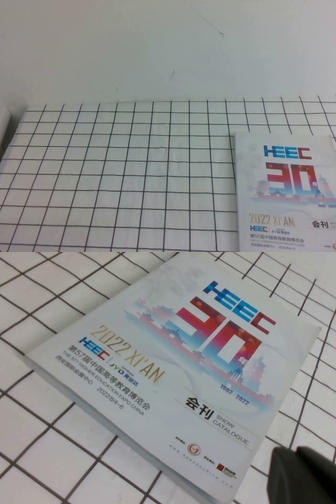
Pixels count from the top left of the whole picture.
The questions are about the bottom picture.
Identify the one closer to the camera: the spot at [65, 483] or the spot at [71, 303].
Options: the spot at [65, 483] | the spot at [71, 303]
the spot at [65, 483]

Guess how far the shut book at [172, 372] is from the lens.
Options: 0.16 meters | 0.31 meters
0.31 meters

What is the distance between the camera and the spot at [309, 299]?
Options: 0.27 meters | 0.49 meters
0.49 meters

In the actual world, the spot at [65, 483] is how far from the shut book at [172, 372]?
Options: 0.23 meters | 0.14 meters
0.14 meters

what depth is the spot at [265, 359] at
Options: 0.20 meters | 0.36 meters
0.36 meters

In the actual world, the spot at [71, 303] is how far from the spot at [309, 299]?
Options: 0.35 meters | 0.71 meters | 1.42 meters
0.35 meters

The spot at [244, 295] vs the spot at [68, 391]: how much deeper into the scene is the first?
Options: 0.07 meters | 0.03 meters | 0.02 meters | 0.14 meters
0.14 meters

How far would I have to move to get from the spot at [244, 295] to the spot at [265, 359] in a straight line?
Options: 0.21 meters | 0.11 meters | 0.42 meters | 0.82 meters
0.11 meters

